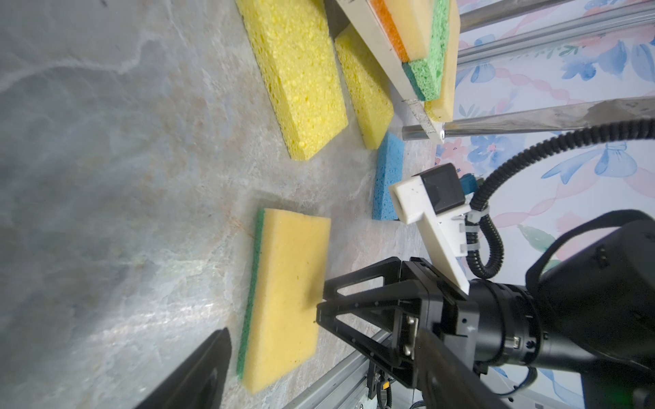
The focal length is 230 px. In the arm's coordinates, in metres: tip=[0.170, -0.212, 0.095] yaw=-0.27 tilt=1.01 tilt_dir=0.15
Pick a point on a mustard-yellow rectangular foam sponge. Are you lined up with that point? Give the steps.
Mustard-yellow rectangular foam sponge: pixel (285, 24)
Spot straight below the gripper: (212, 286)
Error right in the image ≈ 0.049 m
Error up in the image ≈ 0.158 m
Image right, in the arm's axes = (cos(yaw), sin(yaw)) = (cos(-0.27), sin(-0.27)) = (0.964, -0.267)
Image up, in the arm's axes = (-sin(yaw), cos(yaw)) = (0.267, 0.964)
Move = error right × image right + error up × image up = 0.049 × (0.964, -0.267) + 0.158 × (0.267, 0.964) = (0.089, 0.139) m
New position = tip + move = (0.170, -0.212) + (0.089, 0.139) = (0.259, -0.073) m
Distance to move = √(0.089² + 0.139²) = 0.165 m
Lined up (within 0.02 m)? 0.165 ≥ 0.02, so no
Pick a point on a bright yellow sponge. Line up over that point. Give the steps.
Bright yellow sponge: pixel (280, 327)
Spot straight below the gripper: (212, 286)
Error right in the image ≈ 0.038 m
Error up in the image ≈ -0.038 m
Image right, in the arm's axes = (cos(yaw), sin(yaw)) = (cos(-0.27), sin(-0.27)) = (0.964, -0.267)
Image up, in the arm's axes = (-sin(yaw), cos(yaw)) = (0.267, 0.964)
Move = error right × image right + error up × image up = 0.038 × (0.964, -0.267) + (-0.038) × (0.267, 0.964) = (0.026, -0.047) m
New position = tip + move = (0.170, -0.212) + (0.026, -0.047) = (0.196, -0.259) m
Distance to move = √(0.026² + (-0.047)²) = 0.054 m
Lined up already (within 0.02 m)? 0.054 ≥ 0.02, so no
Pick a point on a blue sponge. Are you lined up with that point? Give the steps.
Blue sponge: pixel (392, 148)
Spot straight below the gripper: (212, 286)
Error right in the image ≈ 0.272 m
Error up in the image ≈ 0.104 m
Image right, in the arm's axes = (cos(yaw), sin(yaw)) = (cos(-0.27), sin(-0.27)) = (0.964, -0.267)
Image up, in the arm's axes = (-sin(yaw), cos(yaw)) = (0.267, 0.964)
Move = error right × image right + error up × image up = 0.272 × (0.964, -0.267) + 0.104 × (0.267, 0.964) = (0.290, 0.028) m
New position = tip + move = (0.170, -0.212) + (0.290, 0.028) = (0.460, -0.184) m
Distance to move = √(0.290² + 0.028²) = 0.291 m
Lined up (within 0.02 m)? 0.291 ≥ 0.02, so no
